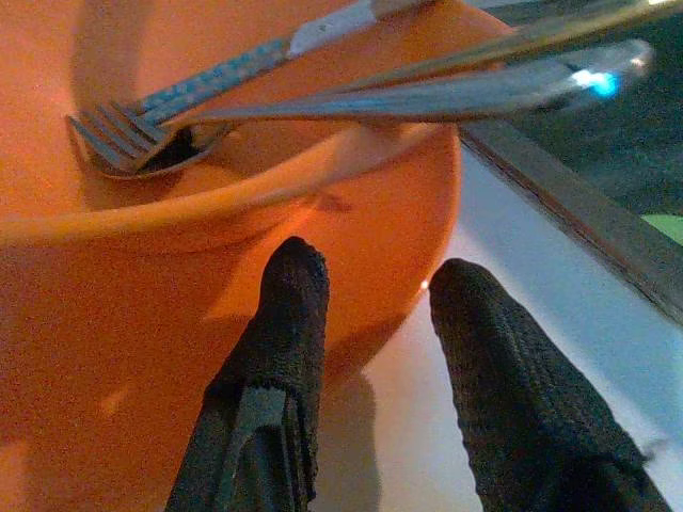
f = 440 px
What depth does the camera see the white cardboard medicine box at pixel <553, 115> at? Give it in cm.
I can't spot any white cardboard medicine box.
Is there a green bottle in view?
no
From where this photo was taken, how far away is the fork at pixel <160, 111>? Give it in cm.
It's roughly 16.3 centimeters from the lens.
